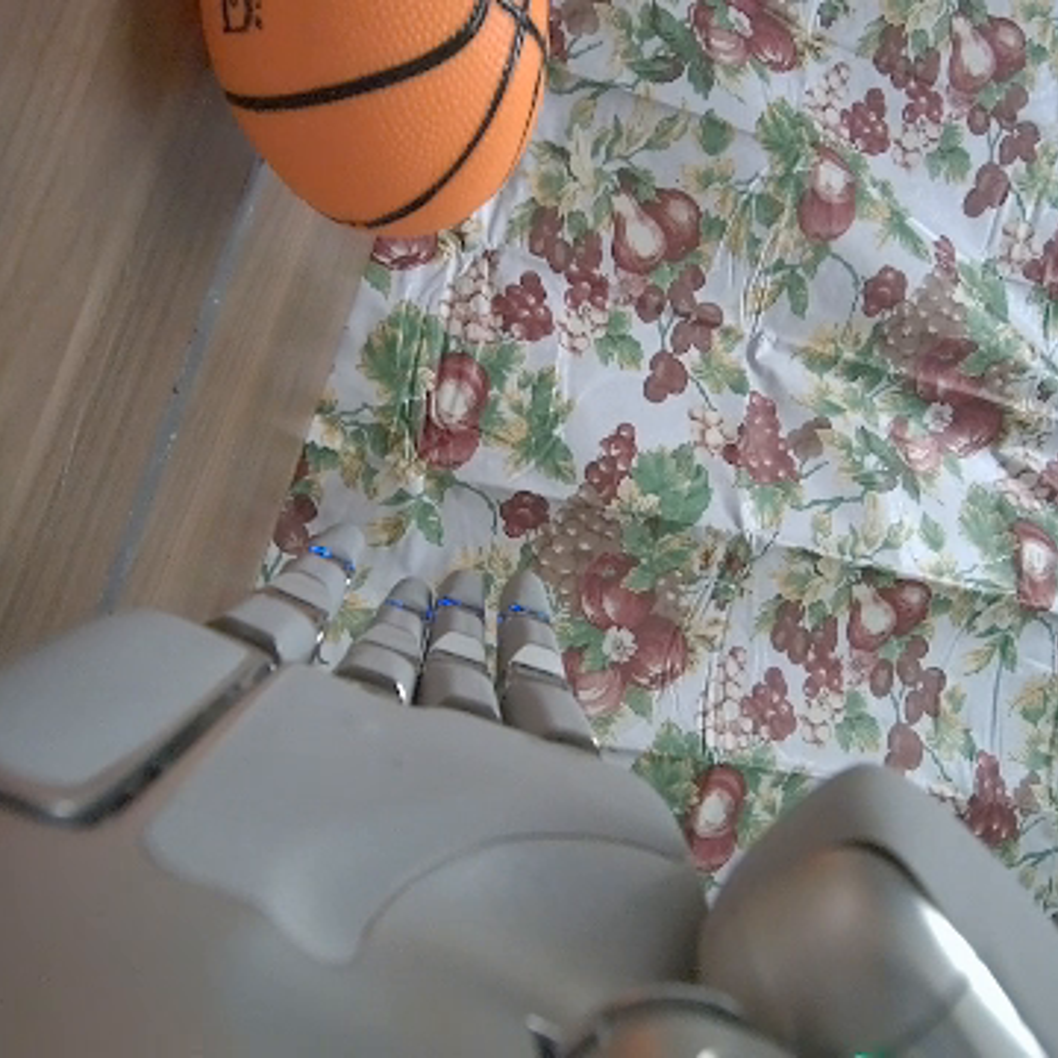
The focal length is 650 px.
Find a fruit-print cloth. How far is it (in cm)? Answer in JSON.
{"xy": [765, 380], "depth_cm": 64.2}
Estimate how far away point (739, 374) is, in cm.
63.7
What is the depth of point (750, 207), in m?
0.610
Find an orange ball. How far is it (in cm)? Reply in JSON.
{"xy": [386, 89], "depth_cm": 18.9}
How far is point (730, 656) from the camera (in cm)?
61.5
